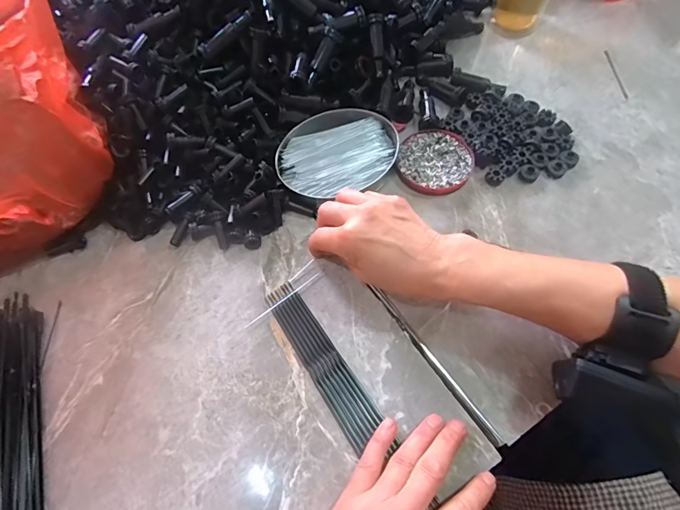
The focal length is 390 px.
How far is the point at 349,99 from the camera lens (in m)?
0.445

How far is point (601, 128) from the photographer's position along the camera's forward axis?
18.03 inches

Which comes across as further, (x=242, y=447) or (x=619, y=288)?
(x=242, y=447)

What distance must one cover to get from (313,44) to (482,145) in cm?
21.7

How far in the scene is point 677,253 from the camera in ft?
1.272

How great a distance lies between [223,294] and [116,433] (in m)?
0.147

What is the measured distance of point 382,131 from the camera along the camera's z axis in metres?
0.441

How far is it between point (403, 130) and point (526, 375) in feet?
0.965

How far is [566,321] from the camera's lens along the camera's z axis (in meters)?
0.293

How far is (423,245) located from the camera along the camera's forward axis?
12.46 inches

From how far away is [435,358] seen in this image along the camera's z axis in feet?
1.133

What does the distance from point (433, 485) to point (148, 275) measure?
314 mm

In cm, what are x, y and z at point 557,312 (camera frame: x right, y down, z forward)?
(15.6, 4.2, 29.1)

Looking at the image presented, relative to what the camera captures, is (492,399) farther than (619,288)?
Yes

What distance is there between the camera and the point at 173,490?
29.9 centimetres

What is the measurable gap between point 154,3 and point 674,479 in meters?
0.793

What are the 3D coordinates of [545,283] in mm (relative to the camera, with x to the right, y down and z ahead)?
(147, 20, 290)

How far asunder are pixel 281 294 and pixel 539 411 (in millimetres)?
241

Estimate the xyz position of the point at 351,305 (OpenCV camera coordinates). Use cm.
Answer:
(1.0, 4.8, 36.9)

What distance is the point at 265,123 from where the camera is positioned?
0.421 m

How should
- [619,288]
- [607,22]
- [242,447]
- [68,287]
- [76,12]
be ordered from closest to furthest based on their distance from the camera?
1. [619,288]
2. [242,447]
3. [68,287]
4. [76,12]
5. [607,22]

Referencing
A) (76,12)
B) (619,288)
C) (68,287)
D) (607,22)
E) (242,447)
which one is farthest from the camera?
(607,22)

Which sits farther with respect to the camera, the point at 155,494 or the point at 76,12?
the point at 76,12
